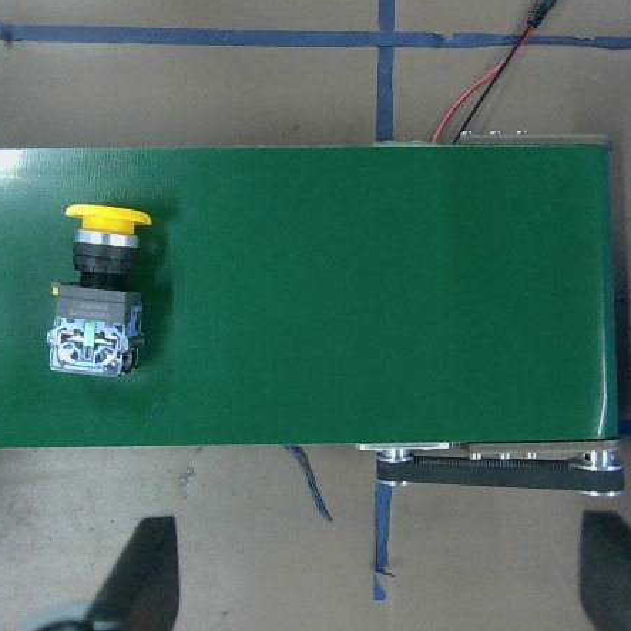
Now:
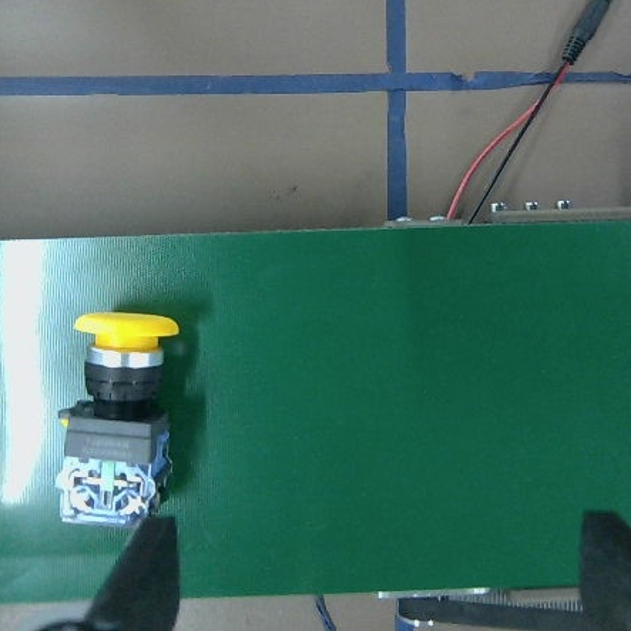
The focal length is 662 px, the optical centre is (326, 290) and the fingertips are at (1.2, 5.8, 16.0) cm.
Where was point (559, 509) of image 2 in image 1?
[507, 380]
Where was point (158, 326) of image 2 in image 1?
[135, 214]
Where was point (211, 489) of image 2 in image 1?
[177, 358]
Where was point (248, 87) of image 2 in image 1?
[259, 40]
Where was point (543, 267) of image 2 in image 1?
[500, 181]
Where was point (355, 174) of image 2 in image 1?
[349, 116]
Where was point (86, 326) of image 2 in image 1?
[74, 211]
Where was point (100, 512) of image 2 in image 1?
[82, 363]
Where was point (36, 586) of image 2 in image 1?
[26, 426]
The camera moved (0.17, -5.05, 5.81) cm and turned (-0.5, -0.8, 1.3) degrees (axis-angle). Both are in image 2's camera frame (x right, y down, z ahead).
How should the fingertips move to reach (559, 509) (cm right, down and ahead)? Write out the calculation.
Same point in image 1: (507, 380)
Lens distortion: small
Without the rotation = (507, 380) rotated by (0.5, 0.8, -1.3) degrees = (519, 370)
Parallax in y = 370 − 509 = -139 px
Pixels from centre = 370 − 290 = 80 px
Depth = (focal length × move down − pixels from centre × move ahead) ÷ parallax = (662 × (-5.05) − 80 × 5.81) ÷ (-139) = (-3343.1 − 464.8) ÷ (-139) = -3807.9 ÷ (-139) = 27.4 cm
Right of the camera = (x − centre x) × depth ÷ focal length = (559 − 326) × 27.4 ÷ 662 = 9.6 cm
Down from the camera = (y − centre y) × depth ÷ focal length = (509 − 290) × 27.4 ÷ 662 = 9.1 cm
From the fingertips = (right, down, depth) − fingertips = (9.6, 9.1, 27.4) − (1.2, 5.8, 16.0) = (8.4, 3.3, 11.4) cm
Between the fingers? no
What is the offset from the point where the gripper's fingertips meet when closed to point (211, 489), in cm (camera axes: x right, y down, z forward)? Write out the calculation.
Same point in image 1: (177, 358)
Lens distortion: small
Without the rotation = (177, 358) rotated by (0.5, 0.8, -1.3) degrees = (188, 355)
Parallax in y = 355 − 489 = -134 px
Pixels from centre = 355 − 290 = 65 px
Depth = (focal length × move down − pixels from centre × move ahead) ÷ parallax = (662 × (-5.05) − 65 × 5.81) ÷ (-134) = (-3343.1 − 377.65) ÷ (-134) = -3720.75 ÷ (-134) = 27.8 cm
Right of the camera = (x − centre x) × depth ÷ focal length = (211 − 326) × 27.8 ÷ 662 = -4.8 cm
Down from the camera = (y − centre y) × depth ÷ focal length = (489 − 290) × 27.8 ÷ 662 = 8.4 cm
From the fingertips = (right, down, depth) − fingertips = (-4.8, 8.4, 27.8) − (1.2, 5.8, 16.0) = (-6.0, 2.6, 11.8) cm
Between the fingers? no
